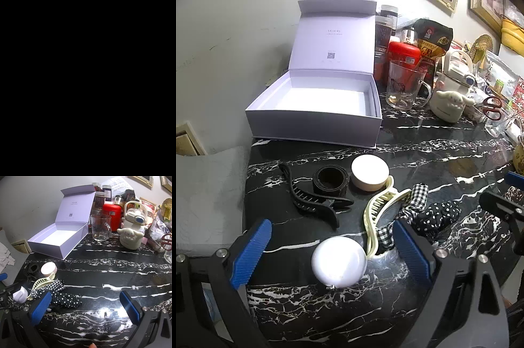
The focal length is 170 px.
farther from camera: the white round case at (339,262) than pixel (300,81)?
no

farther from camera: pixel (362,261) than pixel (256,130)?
no

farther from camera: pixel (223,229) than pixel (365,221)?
yes

